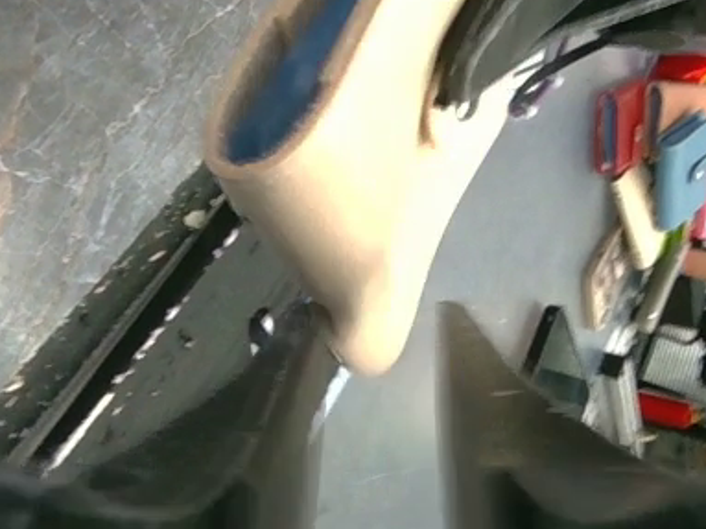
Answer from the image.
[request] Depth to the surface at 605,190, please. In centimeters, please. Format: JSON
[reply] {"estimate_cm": 75.5}
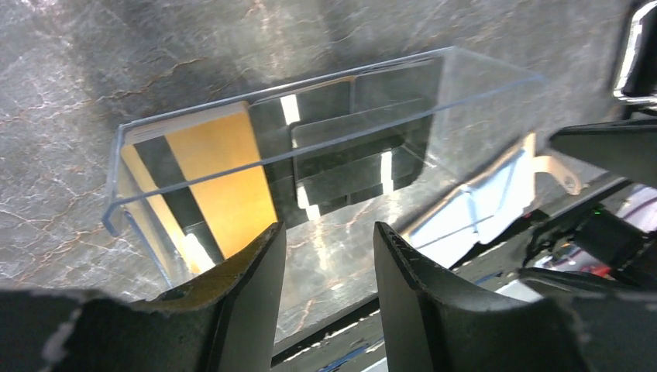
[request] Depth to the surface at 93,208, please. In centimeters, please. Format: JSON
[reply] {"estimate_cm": 16.2}
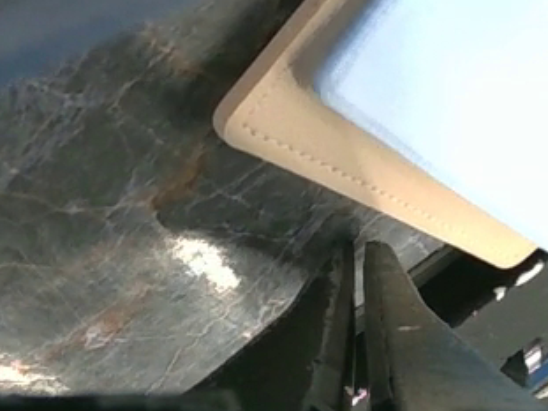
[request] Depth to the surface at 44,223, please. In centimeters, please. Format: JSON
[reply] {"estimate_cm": 11.3}
